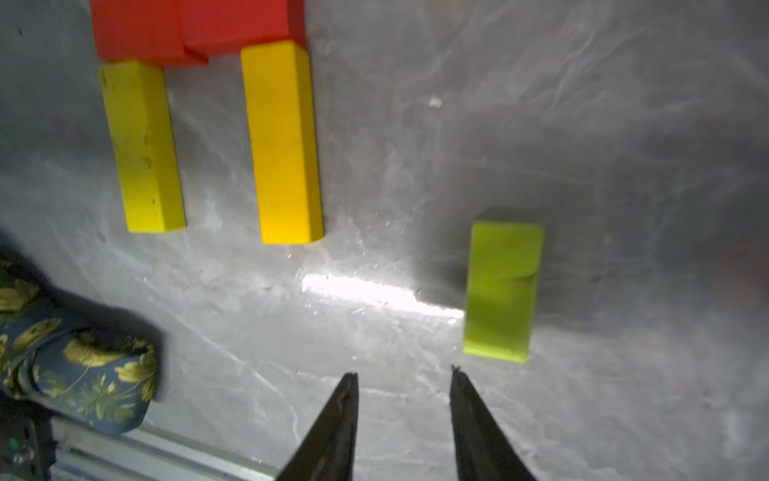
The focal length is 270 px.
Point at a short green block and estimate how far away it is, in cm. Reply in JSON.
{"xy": [506, 244], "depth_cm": 11.9}
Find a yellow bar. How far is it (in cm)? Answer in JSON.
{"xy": [276, 64], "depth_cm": 12.7}
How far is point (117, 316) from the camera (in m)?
0.20
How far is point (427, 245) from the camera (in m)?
0.14
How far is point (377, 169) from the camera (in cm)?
14.1
